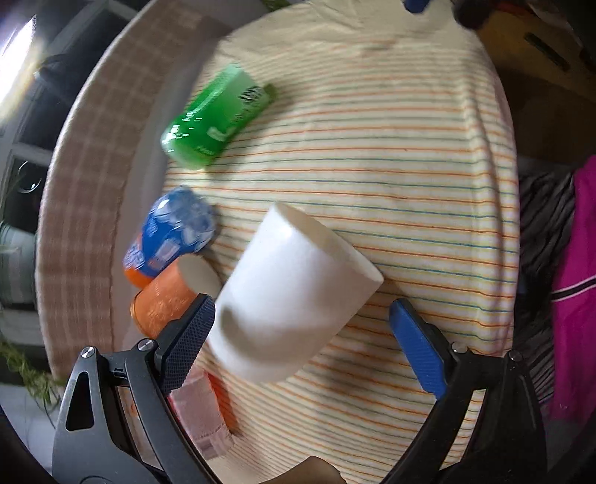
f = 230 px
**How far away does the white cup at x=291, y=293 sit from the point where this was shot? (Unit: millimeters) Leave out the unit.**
96

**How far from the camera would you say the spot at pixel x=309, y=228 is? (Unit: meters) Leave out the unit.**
0.112

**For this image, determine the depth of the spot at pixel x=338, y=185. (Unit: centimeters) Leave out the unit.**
16.5

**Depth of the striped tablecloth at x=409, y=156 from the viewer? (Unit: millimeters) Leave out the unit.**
141

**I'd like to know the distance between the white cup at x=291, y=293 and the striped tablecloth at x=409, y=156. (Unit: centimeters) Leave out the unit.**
12.3

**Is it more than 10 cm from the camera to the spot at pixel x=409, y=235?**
yes

